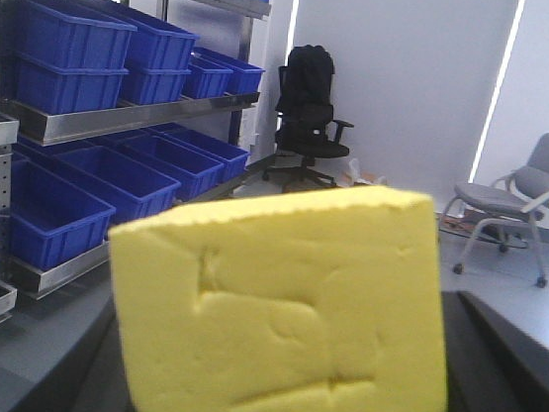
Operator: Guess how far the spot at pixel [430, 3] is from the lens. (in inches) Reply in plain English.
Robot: The spot at pixel [430, 3] is at a depth of 149.0 in.
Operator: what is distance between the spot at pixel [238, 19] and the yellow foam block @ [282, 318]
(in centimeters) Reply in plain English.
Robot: A string stretched from the spot at pixel [238, 19] to the yellow foam block @ [282, 318] would measure 350.9 cm.
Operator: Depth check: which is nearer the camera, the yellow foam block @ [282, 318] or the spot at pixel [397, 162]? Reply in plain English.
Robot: Looking at the yellow foam block @ [282, 318] and the spot at pixel [397, 162], the camera sits closer to the yellow foam block @ [282, 318].
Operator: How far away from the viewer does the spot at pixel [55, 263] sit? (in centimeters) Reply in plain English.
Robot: Along the camera's viewing axis, the spot at pixel [55, 263] is 180.6 cm out.
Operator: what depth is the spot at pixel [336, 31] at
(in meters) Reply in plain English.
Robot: The range from the camera to the spot at pixel [336, 31] is 4.084 m.
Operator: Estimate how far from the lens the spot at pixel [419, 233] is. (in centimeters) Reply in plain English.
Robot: The depth of the spot at pixel [419, 233] is 7.8 cm.
